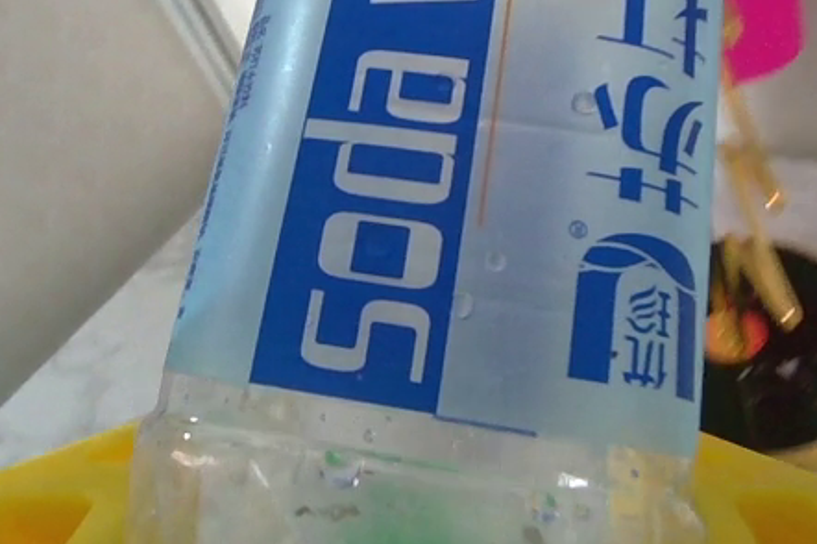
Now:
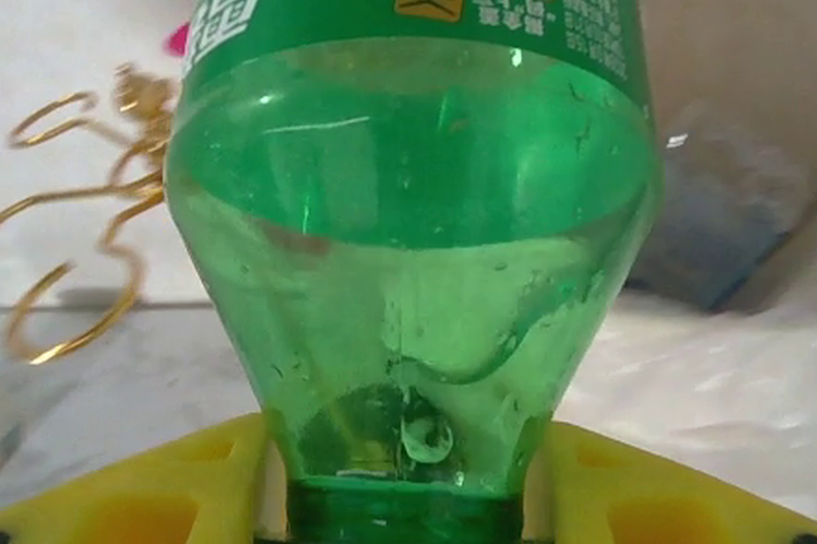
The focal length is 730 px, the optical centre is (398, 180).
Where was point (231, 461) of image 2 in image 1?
on the gripper
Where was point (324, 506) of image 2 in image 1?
moved
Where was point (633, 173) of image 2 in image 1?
moved
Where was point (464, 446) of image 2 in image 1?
moved
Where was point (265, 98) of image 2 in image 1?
moved
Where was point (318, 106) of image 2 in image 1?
moved
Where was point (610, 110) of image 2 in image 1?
moved
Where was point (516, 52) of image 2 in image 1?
moved
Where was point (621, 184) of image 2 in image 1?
moved
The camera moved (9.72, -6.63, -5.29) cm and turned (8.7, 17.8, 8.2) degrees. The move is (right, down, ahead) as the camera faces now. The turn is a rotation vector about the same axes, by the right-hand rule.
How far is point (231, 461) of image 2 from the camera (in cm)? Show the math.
Match in image 1: it moves with the camera, so can't triangulate
Estimated depth ≈ 7.8 cm
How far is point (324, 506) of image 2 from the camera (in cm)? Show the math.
Match in image 1: it moved, so can't triangulate
Estimated depth ≈ 7.0 cm
